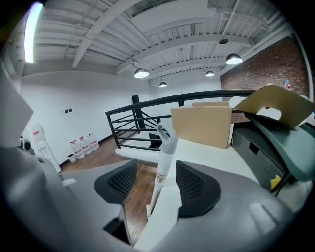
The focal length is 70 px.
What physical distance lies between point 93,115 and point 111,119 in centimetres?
75.2

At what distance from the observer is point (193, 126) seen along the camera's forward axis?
9.99 inches

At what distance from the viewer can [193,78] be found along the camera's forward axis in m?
4.582

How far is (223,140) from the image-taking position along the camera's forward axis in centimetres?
18.3

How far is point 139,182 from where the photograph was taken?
0.850 m

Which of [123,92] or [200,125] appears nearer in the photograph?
[200,125]

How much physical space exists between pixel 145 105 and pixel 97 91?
249.0 cm

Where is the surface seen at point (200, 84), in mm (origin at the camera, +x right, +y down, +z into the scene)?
(3232, -2850, 4544)

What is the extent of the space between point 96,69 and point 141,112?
8.034ft

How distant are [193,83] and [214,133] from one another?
599.6 cm

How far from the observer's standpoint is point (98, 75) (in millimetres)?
2078

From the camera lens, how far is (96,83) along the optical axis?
2.099m

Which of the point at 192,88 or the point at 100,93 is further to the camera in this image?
the point at 192,88

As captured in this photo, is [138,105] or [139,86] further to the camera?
[139,86]

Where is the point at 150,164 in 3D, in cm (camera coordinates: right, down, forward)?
(-10.1, 68.2, 116.4)

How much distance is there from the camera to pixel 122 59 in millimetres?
2288

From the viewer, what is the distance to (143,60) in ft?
9.026
